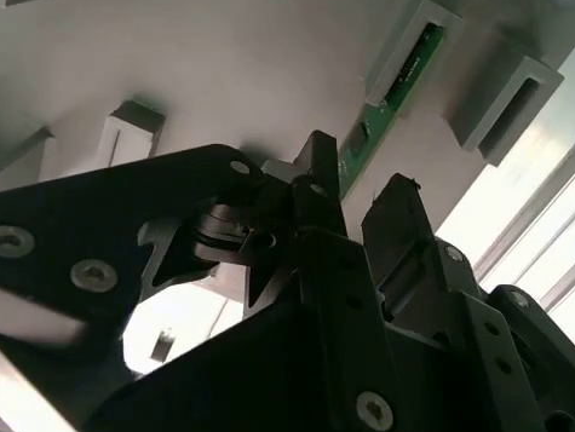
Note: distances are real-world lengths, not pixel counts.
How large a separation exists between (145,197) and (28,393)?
38 mm

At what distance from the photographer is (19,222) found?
0.076 meters

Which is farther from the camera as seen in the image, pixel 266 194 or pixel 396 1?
pixel 396 1

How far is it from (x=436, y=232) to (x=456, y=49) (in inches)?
3.23

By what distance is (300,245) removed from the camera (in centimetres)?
9.7

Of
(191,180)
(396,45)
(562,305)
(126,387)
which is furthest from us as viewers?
(562,305)

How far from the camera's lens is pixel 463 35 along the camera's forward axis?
157 mm

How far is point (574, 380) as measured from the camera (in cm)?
9.6

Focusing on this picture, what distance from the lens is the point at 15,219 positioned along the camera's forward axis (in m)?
0.076

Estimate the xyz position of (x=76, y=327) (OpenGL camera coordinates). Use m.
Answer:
(-0.028, -0.015, -0.068)

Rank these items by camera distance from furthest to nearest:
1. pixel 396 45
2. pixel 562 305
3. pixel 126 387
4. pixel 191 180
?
pixel 562 305 > pixel 396 45 > pixel 191 180 > pixel 126 387

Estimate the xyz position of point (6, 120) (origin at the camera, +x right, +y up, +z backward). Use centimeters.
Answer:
(-11.1, 3.8, -19.6)

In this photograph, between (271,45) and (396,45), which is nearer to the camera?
(396,45)

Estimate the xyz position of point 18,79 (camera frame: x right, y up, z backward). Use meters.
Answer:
(-0.101, 0.051, -0.186)

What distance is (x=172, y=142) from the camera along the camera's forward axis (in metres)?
0.191

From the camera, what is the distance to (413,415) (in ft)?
0.243

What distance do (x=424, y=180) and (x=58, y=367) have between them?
5.98 inches

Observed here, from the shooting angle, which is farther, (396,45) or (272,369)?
(396,45)

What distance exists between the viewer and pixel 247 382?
0.070m

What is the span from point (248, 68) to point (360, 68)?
0.040 m

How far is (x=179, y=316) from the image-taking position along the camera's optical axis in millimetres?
258

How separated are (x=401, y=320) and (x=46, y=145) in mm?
157

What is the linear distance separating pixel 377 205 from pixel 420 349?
0.242ft
